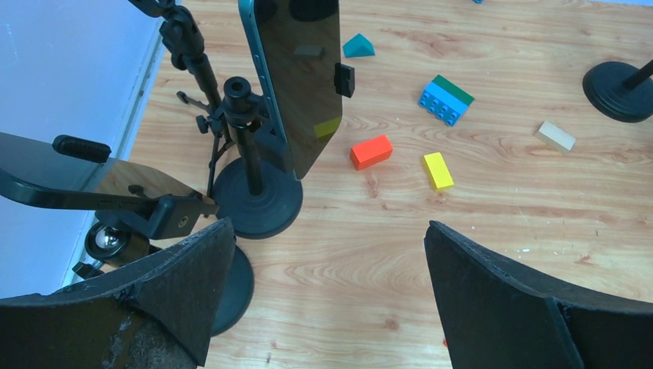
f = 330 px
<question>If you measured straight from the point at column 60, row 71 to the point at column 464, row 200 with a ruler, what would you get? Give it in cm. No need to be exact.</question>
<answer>Best guess: 52 cm.</answer>
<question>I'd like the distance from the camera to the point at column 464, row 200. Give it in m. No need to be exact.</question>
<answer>The camera is 0.44 m from the point at column 464, row 200.</answer>
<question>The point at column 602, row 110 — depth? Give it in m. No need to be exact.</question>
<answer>0.51 m, roughly.</answer>
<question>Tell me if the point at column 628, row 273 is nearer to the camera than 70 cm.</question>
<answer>Yes.</answer>
